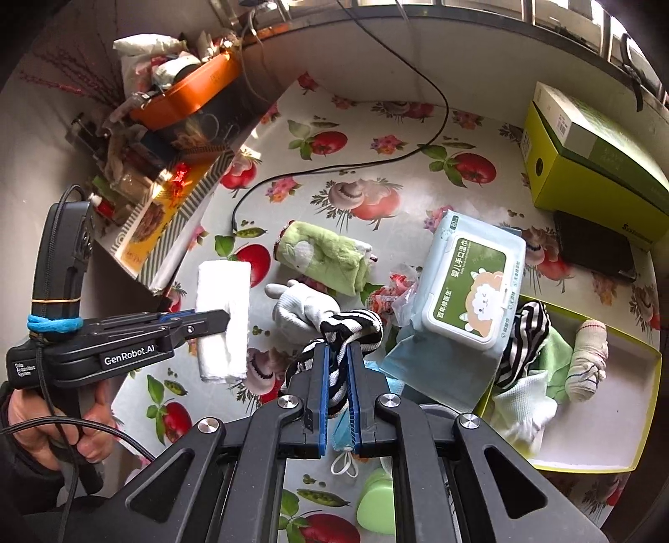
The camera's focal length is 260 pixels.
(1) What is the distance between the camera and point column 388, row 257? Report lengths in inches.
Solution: approximately 11.4 inches
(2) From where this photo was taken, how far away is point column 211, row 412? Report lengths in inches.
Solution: approximately 10.6 inches
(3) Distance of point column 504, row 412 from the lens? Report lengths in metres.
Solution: approximately 0.165 metres
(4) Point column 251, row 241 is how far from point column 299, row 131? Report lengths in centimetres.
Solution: approximately 23.8 centimetres
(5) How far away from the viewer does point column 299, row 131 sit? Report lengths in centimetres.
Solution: approximately 41.6 centimetres
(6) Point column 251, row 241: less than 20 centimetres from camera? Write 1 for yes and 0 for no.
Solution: 0
